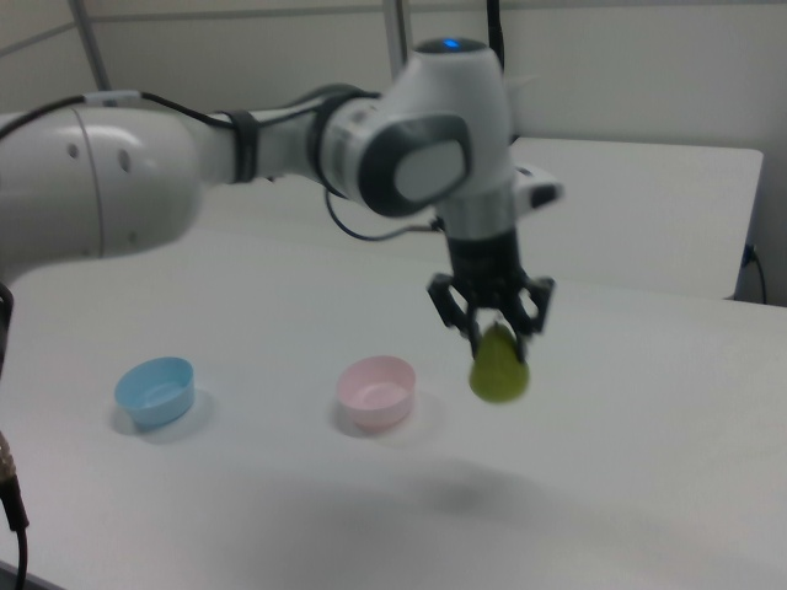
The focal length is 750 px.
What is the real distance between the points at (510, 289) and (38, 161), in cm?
47.1
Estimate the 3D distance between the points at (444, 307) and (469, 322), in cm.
3.2
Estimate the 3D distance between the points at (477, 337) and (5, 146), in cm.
53.1
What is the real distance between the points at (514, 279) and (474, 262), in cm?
5.5
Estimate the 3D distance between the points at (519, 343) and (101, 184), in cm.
48.2
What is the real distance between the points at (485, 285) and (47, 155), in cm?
45.3
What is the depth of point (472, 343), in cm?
85.1
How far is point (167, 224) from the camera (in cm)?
54.3
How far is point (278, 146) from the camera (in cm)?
69.7
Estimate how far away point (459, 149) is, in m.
0.65
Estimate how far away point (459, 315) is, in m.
0.85
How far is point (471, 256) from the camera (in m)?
0.75
